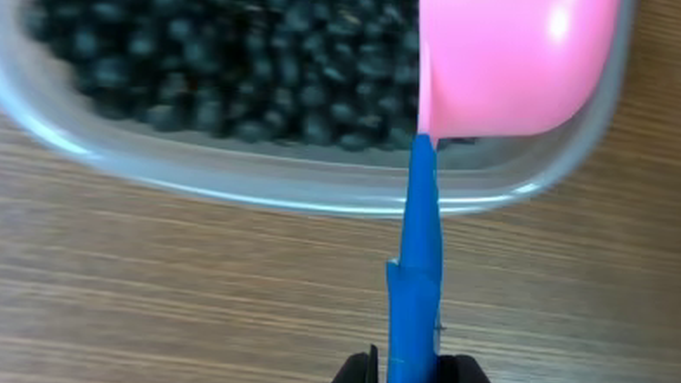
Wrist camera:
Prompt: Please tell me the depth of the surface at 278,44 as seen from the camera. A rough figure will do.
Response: 168mm

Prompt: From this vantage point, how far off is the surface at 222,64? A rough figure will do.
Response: 159mm

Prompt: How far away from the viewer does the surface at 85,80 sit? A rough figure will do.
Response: 145mm

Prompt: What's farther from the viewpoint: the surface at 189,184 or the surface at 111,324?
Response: the surface at 111,324

